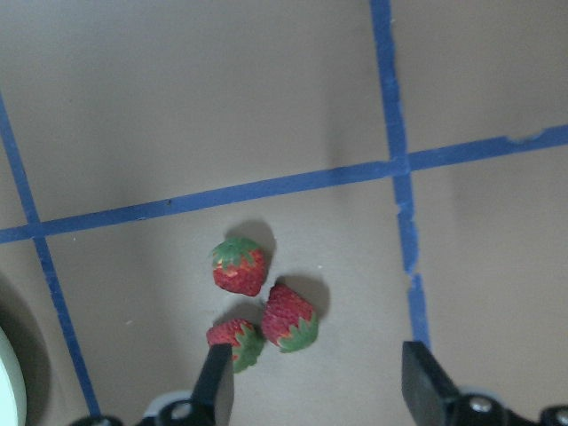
Operator: Is my end effector aligned on the strawberry at (288, 326) inside 0.033m? Reply YES or NO.
Robot: YES.
Operator: What's the forward offset of the strawberry at (288, 326) from the fingertips along the tool axis in m?
Robot: Ignoring sideways offset, the strawberry at (288, 326) is ahead of the fingertips along the gripper's axis by 0.065m.
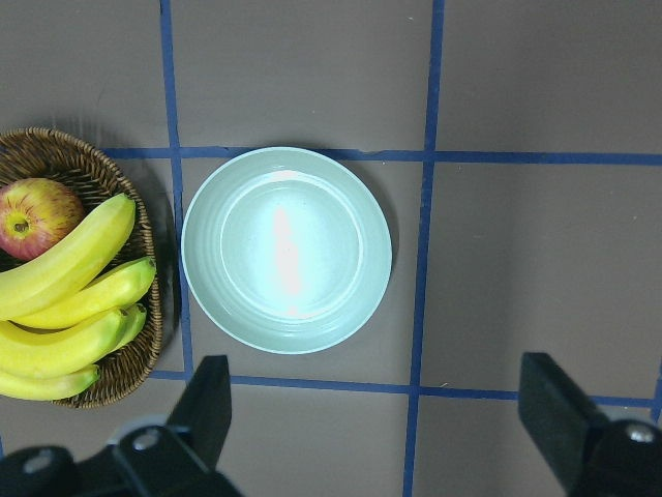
Operator: What's the forward offset of the basket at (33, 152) from the fingertips along the tool axis in m?
Robot: Ignoring sideways offset, the basket is ahead of the fingertips along the gripper's axis by 0.304m.
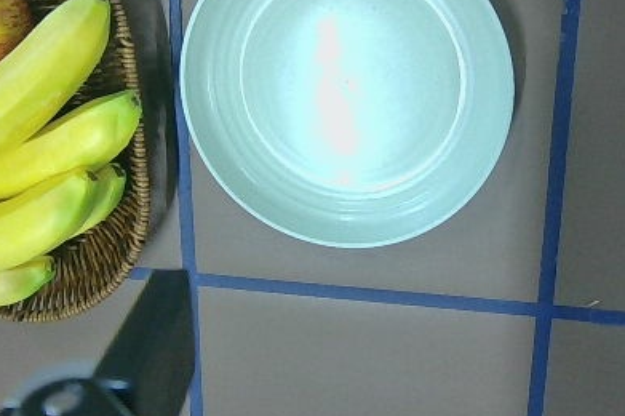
Operator: What's the forward offset of the plate at (346, 79) from the fingertips along the tool axis in m?
Robot: Ignoring sideways offset, the plate at (346, 79) is ahead of the fingertips along the gripper's axis by 0.297m.
